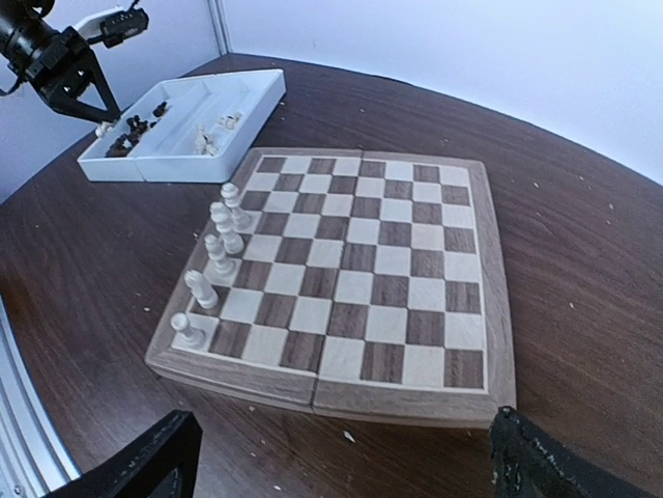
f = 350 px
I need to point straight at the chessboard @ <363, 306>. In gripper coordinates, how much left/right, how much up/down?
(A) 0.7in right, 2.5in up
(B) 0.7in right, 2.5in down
(B) 0.7in right, 2.5in down

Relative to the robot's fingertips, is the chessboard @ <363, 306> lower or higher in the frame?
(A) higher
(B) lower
(A) higher

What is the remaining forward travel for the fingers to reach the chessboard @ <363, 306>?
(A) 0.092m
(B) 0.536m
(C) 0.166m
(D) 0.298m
(C) 0.166m

